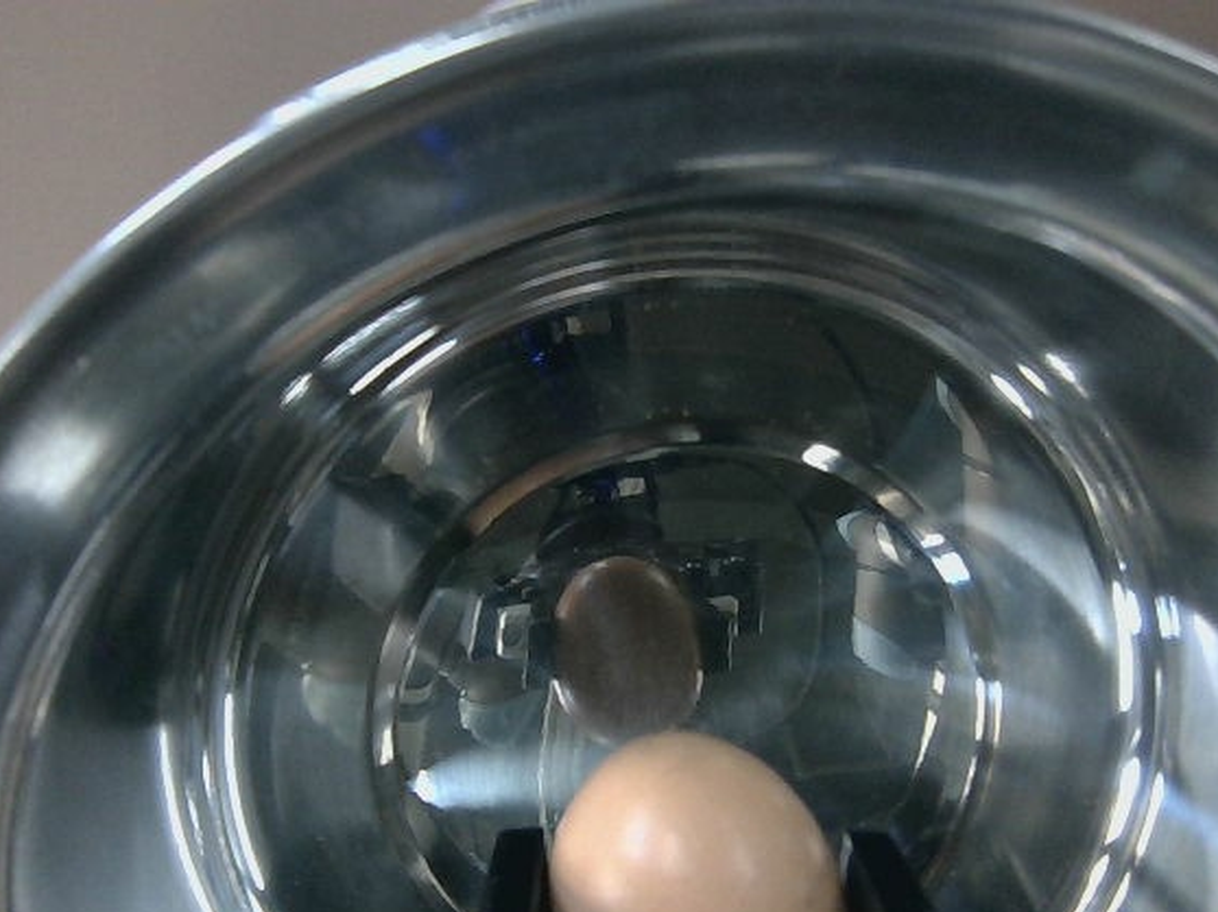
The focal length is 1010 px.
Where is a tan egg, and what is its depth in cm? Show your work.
Location: (693, 867)
Edges: (553, 890), (841, 890)
Apparent size = 841 − 553 = 288 px
True size ≈ 4.2 cm
Depth = focal length × true size / apparent size = 1010 × 4.2 / 288 = 14.7 cm
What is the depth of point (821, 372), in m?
0.205
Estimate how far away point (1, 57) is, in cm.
21.8
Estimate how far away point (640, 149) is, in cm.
12.5
